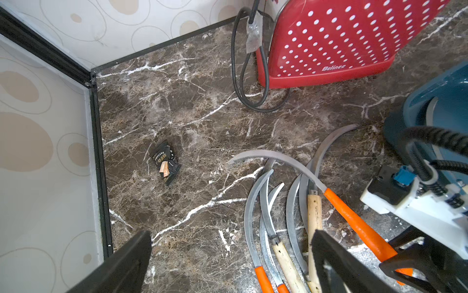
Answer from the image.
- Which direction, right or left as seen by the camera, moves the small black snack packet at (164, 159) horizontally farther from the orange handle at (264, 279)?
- left
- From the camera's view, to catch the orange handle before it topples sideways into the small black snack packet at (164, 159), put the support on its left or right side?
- left
